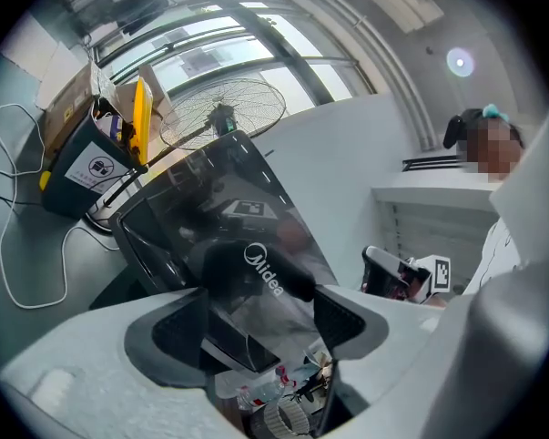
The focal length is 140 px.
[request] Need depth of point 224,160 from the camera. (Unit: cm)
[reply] ~8 centimeters.
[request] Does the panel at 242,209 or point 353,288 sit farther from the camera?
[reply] Point 353,288.
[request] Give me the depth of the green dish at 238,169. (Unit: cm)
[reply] Can't see any green dish.
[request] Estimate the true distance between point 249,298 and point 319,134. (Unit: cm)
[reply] ~163 centimeters.
